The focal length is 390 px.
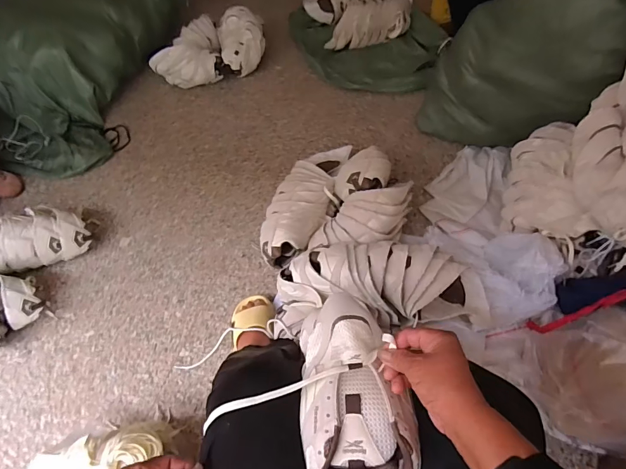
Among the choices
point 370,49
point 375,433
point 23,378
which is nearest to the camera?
point 375,433

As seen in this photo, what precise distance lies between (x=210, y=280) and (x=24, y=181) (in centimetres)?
77.7

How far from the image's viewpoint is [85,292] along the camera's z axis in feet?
3.399

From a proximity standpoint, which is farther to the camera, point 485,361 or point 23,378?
point 23,378

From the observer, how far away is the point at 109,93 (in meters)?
1.466

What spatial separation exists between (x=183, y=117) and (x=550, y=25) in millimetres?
1159

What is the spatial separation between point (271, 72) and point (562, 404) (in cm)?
144.6

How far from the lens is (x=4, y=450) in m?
0.815

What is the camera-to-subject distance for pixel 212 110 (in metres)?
1.468

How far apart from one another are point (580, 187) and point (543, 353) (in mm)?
323

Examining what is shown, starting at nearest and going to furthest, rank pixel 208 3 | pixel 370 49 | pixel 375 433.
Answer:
pixel 375 433 < pixel 370 49 < pixel 208 3

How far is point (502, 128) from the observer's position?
3.541ft

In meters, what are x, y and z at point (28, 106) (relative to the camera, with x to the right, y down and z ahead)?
(-1.005, -0.453, 1.389)

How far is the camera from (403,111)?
1.376 m

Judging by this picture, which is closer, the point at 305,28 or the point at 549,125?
the point at 549,125

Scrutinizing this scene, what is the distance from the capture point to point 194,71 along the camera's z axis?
1470mm

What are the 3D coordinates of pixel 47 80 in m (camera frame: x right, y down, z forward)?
(-0.909, -0.528, 1.351)

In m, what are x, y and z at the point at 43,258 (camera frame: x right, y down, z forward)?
(-0.717, 0.065, 1.025)

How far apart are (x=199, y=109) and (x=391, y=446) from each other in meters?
1.396

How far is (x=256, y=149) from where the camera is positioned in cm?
132.2

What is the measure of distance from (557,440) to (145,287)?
0.995 meters

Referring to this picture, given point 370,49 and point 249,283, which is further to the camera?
point 370,49

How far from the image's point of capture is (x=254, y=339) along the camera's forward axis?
846 mm
